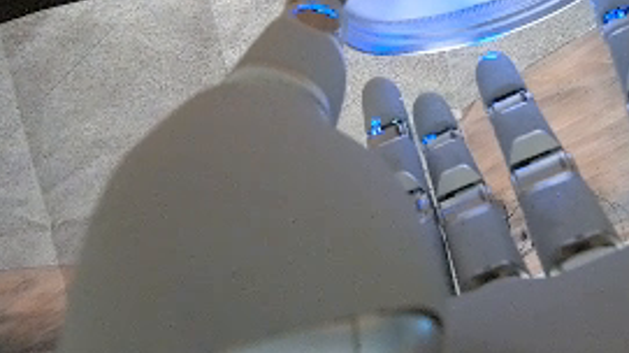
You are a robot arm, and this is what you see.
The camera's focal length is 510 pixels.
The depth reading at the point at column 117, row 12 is 0.531 metres.
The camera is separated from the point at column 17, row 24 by 0.541 metres.
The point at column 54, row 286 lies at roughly 0.571 metres from the camera.
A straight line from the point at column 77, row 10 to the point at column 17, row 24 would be 0.061 metres long.
